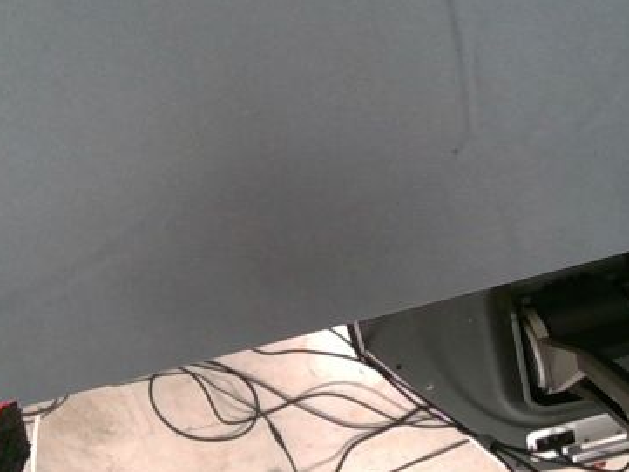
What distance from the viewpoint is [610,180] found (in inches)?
11.87

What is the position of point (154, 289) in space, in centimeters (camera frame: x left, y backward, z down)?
(7.3, -30.7, 2.5)

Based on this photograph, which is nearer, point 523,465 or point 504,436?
point 523,465

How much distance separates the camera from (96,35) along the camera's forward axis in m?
0.26

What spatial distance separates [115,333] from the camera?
0.31 m

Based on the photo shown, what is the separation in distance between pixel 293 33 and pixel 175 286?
12.1cm

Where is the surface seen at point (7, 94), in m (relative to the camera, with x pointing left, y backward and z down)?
(0.122, -0.270, -0.056)

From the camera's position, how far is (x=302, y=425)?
5.041ft

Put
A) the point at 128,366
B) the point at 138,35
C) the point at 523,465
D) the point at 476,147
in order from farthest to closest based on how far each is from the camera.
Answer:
the point at 523,465 → the point at 128,366 → the point at 476,147 → the point at 138,35

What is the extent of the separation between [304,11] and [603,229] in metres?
0.16

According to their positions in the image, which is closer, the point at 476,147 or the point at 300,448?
the point at 476,147

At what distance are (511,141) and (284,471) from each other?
1.44 metres

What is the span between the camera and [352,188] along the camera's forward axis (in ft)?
0.97

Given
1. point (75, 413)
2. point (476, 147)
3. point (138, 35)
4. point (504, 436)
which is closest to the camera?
point (138, 35)

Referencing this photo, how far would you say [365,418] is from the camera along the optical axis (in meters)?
1.53

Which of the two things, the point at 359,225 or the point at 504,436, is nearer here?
the point at 359,225

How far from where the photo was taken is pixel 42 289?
30.2cm

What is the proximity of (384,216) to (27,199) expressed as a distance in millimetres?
153

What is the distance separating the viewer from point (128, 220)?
293 millimetres

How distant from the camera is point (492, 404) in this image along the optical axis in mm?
1092

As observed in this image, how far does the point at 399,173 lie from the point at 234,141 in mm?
71

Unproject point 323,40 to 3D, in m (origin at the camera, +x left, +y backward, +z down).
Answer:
(-0.003, -0.271, -0.076)

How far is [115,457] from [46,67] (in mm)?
1476
